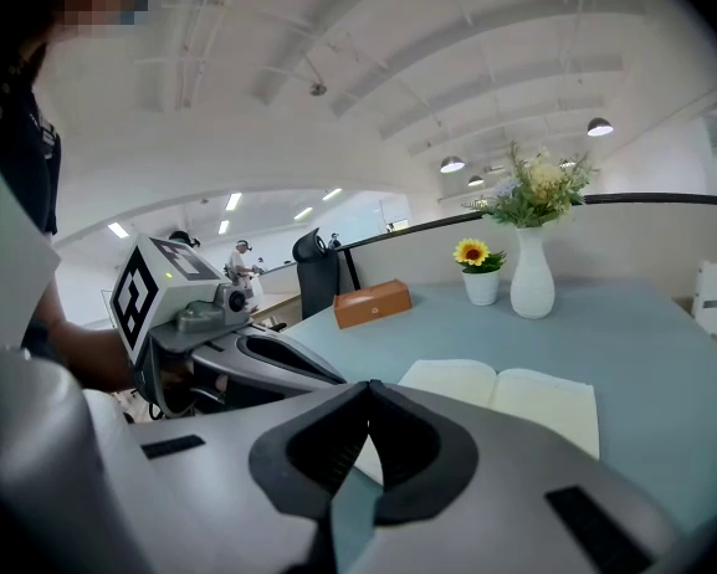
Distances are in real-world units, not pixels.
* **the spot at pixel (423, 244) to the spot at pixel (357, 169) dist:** 345cm
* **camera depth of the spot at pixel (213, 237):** 399cm
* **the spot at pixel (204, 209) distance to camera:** 343cm
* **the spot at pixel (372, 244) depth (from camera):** 92cm
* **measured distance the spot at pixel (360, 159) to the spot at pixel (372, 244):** 348cm
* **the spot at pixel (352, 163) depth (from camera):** 330cm
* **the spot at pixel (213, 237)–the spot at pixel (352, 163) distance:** 373cm
